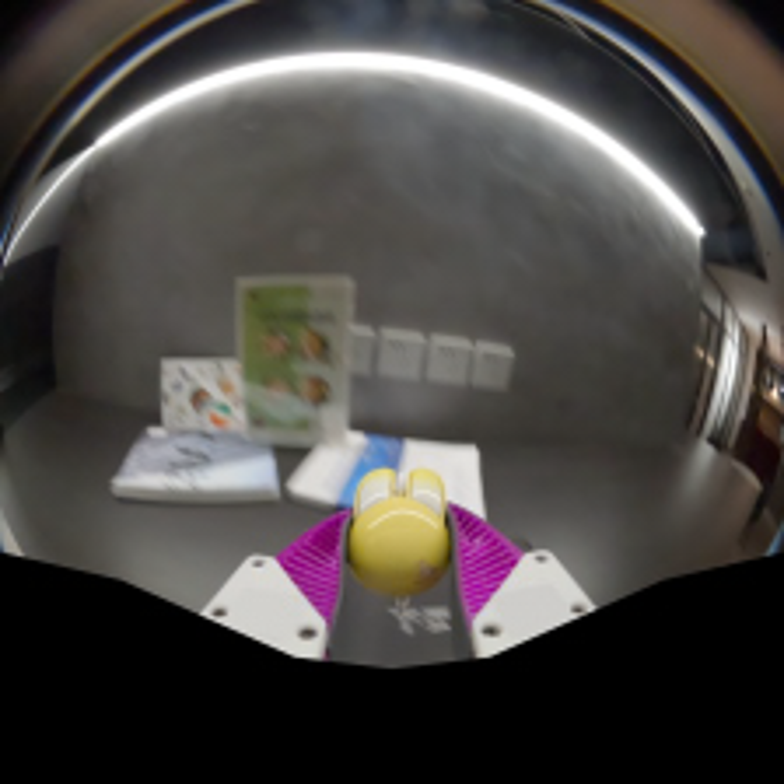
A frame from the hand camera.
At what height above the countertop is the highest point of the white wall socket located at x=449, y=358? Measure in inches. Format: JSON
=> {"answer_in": 9.2}
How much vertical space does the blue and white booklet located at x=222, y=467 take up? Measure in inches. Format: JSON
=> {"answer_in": 0.9}
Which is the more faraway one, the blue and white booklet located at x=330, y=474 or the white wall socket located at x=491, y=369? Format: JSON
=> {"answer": "white wall socket"}
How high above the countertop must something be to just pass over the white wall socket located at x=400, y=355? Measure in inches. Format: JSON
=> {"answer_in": 9.2}
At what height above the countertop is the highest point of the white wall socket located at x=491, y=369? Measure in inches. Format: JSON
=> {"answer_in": 9.3}
